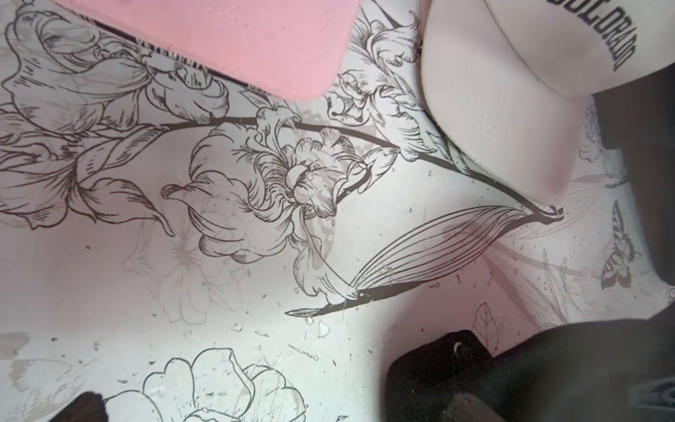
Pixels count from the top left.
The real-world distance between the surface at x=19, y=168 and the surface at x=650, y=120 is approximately 48 centimeters.
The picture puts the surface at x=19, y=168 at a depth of 12 centimeters.
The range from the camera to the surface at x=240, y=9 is 13 centimeters.
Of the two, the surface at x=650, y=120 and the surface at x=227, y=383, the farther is the surface at x=650, y=120.
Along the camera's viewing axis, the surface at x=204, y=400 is 15 centimeters out.
